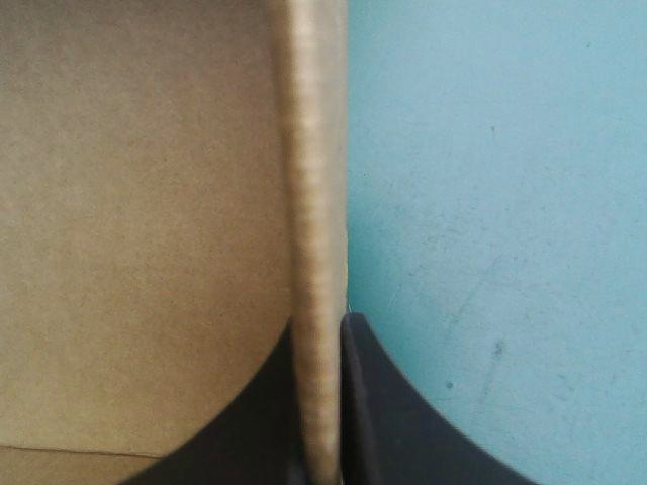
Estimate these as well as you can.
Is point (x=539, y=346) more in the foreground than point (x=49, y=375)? No.
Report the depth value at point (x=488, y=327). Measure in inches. 13 inches, roughly.
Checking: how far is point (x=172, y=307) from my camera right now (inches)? About 7 inches.
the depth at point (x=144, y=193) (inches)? 7 inches or so.
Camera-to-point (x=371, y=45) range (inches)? Roughly 14 inches.
